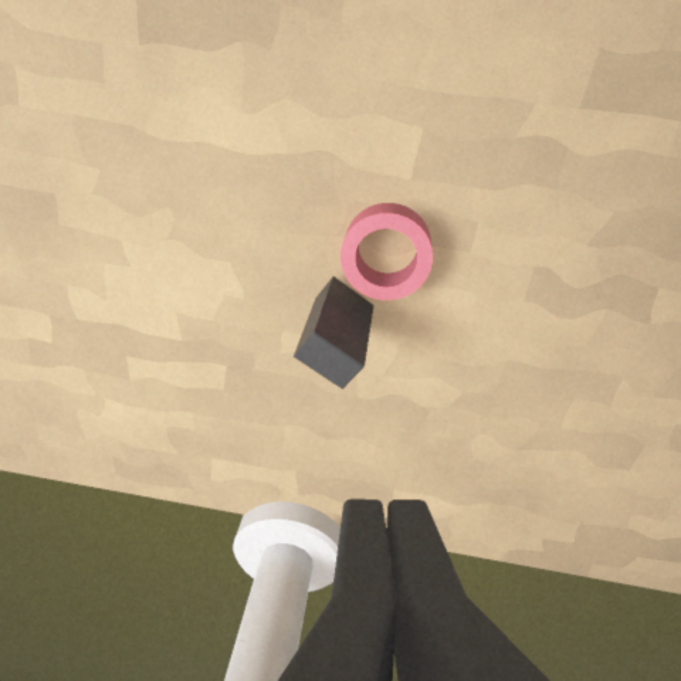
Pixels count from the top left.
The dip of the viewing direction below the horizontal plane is 58°.
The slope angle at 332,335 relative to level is 89°.
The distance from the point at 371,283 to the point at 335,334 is 1.6 in.
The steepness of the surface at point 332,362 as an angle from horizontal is 0°.
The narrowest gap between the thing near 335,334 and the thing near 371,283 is 0.4 in.
